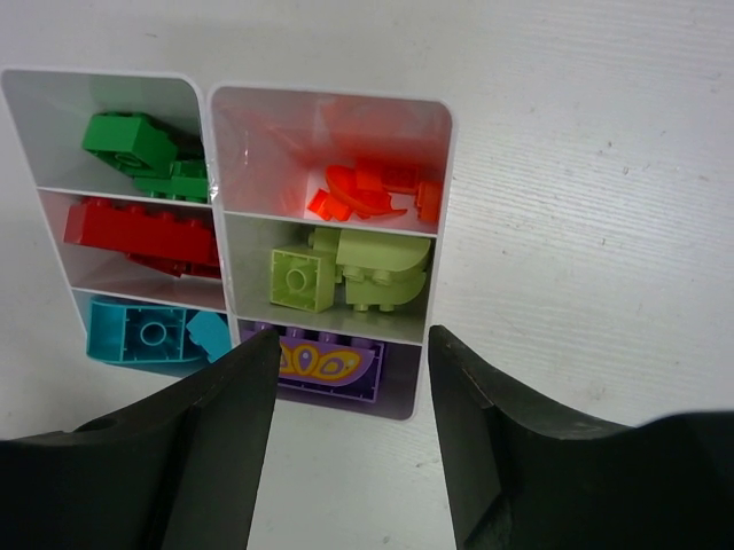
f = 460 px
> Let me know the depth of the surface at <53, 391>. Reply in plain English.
Maybe 350 millimeters.
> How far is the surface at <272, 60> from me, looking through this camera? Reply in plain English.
I'd estimate 302 millimeters.
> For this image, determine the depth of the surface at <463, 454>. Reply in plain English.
The camera is 93 millimeters from the surface at <463, 454>.
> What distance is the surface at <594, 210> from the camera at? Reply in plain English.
The depth is 276 millimeters.
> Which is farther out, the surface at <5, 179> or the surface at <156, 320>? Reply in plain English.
The surface at <5, 179> is further.
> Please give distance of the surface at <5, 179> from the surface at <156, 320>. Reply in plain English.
Roughly 212 millimeters in a straight line.
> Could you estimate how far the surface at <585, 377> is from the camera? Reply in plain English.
About 284 millimeters from the camera.
